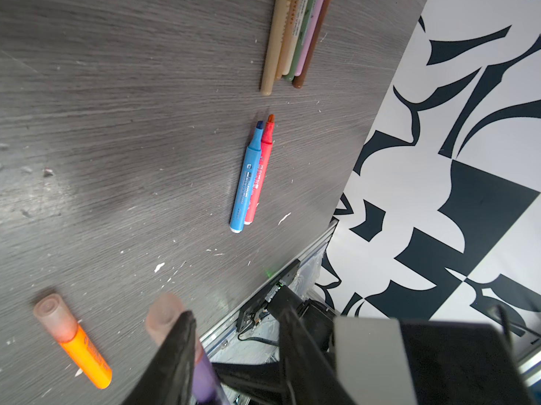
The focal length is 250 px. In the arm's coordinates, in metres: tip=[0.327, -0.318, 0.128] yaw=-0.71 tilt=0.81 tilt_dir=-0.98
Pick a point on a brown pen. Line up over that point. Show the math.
Brown pen: at (298, 79)
Spot straight below the gripper: (103, 187)
Error right in the picture ≈ 0.198 m
Error up in the picture ≈ 0.025 m
Picture right, in the arm's axes = (cos(yaw), sin(yaw)) = (cos(-0.71), sin(-0.71)) = (0.758, -0.652)
Picture up, in the arm's axes = (-sin(yaw), cos(yaw)) = (0.652, 0.758)
Move = error right × picture right + error up × picture up = 0.198 × (0.758, -0.652) + 0.025 × (0.652, 0.758) = (0.166, -0.110) m
Target = tip + move = (0.327, -0.318) + (0.166, -0.110) = (0.493, -0.428) m
Length of the move = √(0.166² + (-0.110)²) = 0.199 m
Lined up before moving (within 0.02 m)? 0.199 ≥ 0.02, so no
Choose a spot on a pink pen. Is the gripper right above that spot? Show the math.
Pink pen: at (313, 18)
Spot straight below the gripper: (103, 187)
Error right in the picture ≈ 0.199 m
Error up in the picture ≈ 0.074 m
Picture right, in the arm's axes = (cos(yaw), sin(yaw)) = (cos(-0.71), sin(-0.71)) = (0.758, -0.652)
Picture up, in the arm's axes = (-sin(yaw), cos(yaw)) = (0.652, 0.758)
Move = error right × picture right + error up × picture up = 0.199 × (0.758, -0.652) + 0.074 × (0.652, 0.758) = (0.199, -0.074) m
Target = tip + move = (0.327, -0.318) + (0.199, -0.074) = (0.526, -0.392) m
Length of the move = √(0.199² + (-0.074)²) = 0.212 m
Lined up (within 0.02 m)? 0.212 ≥ 0.02, so no
